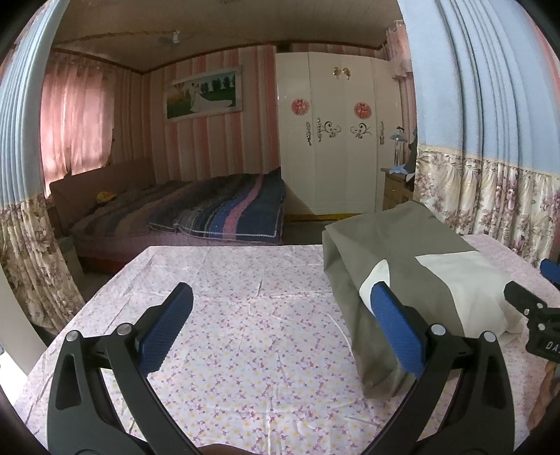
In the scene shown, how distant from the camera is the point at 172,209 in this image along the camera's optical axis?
1.55 m

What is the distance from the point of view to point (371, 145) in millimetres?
2334

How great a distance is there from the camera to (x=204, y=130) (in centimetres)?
290.6

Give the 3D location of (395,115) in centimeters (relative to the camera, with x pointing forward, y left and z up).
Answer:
(217.9, -144.3, 136.4)

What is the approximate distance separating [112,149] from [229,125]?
1.78 metres

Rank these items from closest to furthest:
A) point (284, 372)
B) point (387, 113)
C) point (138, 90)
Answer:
point (284, 372) → point (387, 113) → point (138, 90)

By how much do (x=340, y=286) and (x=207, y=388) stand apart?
0.23 meters

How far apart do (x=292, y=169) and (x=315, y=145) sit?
15.59 inches

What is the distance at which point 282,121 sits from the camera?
233.8cm

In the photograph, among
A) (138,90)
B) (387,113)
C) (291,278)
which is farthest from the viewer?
(138,90)

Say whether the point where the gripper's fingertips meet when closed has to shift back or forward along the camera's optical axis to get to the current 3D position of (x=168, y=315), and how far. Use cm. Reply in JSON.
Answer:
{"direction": "back", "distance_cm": 5.6}

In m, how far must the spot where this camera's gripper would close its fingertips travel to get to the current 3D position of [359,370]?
0.15

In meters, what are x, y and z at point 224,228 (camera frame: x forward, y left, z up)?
(1.276, 0.337, -0.027)

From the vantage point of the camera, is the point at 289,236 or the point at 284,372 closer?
the point at 284,372

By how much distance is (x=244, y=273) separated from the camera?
396 mm

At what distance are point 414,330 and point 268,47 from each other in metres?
3.54

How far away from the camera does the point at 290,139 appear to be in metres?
2.40

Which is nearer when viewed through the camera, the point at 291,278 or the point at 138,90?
the point at 291,278

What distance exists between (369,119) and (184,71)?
284.1 centimetres

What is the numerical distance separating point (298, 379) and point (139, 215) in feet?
5.83

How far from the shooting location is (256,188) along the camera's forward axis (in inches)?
83.67

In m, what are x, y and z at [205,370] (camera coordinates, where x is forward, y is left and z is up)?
(0.198, 0.088, -0.171)

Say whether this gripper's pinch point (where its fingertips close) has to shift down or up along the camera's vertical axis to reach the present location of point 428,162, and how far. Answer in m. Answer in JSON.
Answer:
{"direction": "up", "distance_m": 0.206}

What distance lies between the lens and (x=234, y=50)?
7.939 ft

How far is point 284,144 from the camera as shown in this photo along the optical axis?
2427 mm

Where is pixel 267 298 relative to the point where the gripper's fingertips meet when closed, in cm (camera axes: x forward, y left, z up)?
(19.5, 2.0, -8.2)
